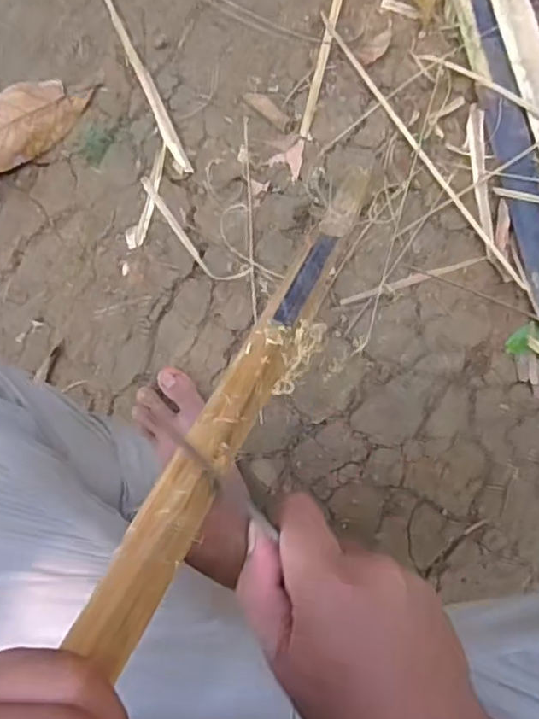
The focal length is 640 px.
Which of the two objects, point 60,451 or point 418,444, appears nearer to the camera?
point 60,451

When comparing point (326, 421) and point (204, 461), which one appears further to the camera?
point (326, 421)

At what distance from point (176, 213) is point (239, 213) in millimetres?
71

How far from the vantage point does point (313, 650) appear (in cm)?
25.4

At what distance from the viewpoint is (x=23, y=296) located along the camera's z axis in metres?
0.74

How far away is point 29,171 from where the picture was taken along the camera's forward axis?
72.4cm

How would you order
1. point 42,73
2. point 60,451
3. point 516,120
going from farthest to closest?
1. point 42,73
2. point 516,120
3. point 60,451

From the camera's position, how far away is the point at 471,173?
64.9cm

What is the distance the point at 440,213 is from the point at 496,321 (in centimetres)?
12.7

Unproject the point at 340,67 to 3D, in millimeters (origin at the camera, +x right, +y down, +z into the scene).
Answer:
(74, -300, 670)

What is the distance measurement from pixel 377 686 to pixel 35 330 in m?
0.60

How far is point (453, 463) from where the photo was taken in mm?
682

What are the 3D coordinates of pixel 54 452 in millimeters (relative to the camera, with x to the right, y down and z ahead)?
(-149, 65, 448)

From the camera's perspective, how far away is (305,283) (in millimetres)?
432

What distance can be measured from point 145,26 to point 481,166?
0.38 meters

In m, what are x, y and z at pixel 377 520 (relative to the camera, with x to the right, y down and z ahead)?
(0.120, 0.179, 0.698)

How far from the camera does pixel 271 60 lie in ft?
2.22

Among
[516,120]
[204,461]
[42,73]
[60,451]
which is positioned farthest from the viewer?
[42,73]

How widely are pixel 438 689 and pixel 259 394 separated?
0.15 meters

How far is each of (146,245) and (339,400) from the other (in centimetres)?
26.9

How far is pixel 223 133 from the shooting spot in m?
0.69

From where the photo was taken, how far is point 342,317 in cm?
67.4
